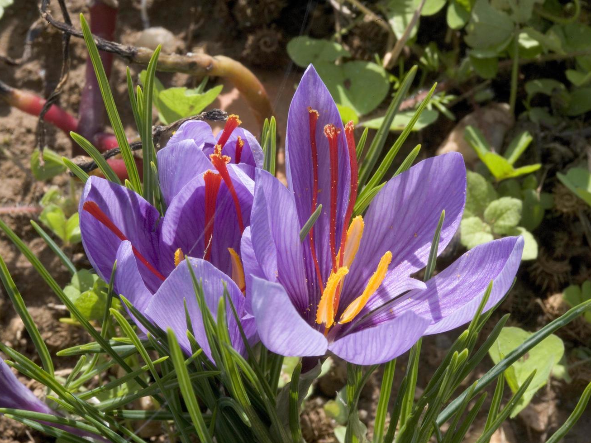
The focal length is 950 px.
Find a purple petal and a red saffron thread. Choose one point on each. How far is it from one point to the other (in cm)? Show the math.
Purple petal: pixel (304, 165), depth ≈ 14.5 cm
Red saffron thread: pixel (314, 191), depth ≈ 14.6 cm
Offset in the image plane ≈ 0.4 cm
Depth offset = 14.6 − 14.5 = 0.1 cm
Distance = √(offset in the image plane² + depth offset²) = √(0.4² + 0.1²) = 0.4 cm
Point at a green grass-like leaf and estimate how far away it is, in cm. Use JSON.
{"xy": [111, 107], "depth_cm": 14.3}
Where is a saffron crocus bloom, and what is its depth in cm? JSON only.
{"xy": [359, 252], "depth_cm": 14.7}
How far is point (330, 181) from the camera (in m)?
0.146
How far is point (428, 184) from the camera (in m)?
0.143
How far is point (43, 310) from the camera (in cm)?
21.9
